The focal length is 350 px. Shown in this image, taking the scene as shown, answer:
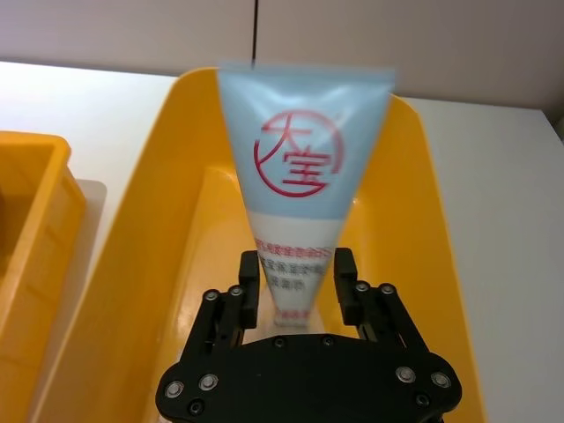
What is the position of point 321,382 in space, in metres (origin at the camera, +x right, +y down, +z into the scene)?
(0.011, 0.050, 0.101)

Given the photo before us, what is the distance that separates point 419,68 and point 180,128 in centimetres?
30.9

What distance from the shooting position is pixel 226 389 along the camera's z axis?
10.3 cm

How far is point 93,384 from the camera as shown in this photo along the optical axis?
18.6cm

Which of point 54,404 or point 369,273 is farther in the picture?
point 369,273

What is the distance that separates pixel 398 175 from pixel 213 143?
0.178 meters

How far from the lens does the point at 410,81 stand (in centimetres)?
44.4

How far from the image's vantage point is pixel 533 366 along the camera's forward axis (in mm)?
314

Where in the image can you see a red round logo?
[305, 165]

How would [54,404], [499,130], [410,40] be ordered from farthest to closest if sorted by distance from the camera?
[499,130] > [410,40] > [54,404]

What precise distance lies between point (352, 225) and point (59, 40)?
0.403m

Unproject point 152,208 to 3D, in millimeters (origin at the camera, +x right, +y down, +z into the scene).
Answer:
(-94, -2, 250)

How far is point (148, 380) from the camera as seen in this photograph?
25.8 centimetres

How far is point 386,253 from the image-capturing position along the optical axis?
312 mm

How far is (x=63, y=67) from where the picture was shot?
1.426 ft

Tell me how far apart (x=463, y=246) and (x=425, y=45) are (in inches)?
9.20

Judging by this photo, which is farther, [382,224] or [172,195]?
[382,224]

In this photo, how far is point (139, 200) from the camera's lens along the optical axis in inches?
8.95
